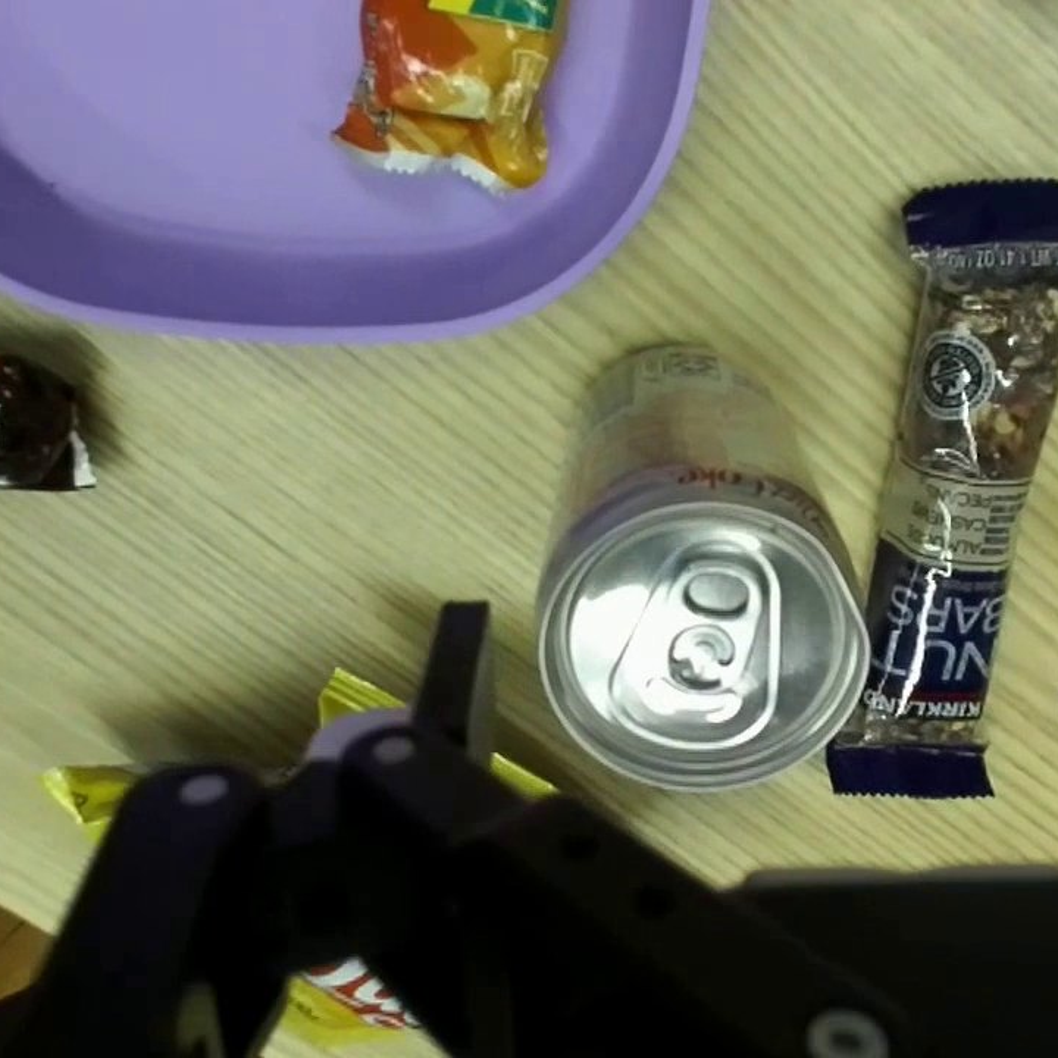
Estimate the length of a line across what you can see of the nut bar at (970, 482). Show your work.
Real size ≈ 15.8 cm
Opposite edges: (926, 799), (1013, 180)
Apparent size = √((1013 − 926)² + (799 − 180)²) = 625 px
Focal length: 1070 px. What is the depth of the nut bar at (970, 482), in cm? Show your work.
Distance from the camera = focal length × real size ÷ apparent size = 1070 × 15.8 ÷ 625 = 27.0 cm
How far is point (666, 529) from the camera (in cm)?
16.8
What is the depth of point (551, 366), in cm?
26.6
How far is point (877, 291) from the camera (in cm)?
25.6
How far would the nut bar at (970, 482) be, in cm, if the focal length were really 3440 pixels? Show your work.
Distance from the camera = focal length × real size ÷ apparent size = 3440 × 15.8 ÷ 625 = 87.0 cm
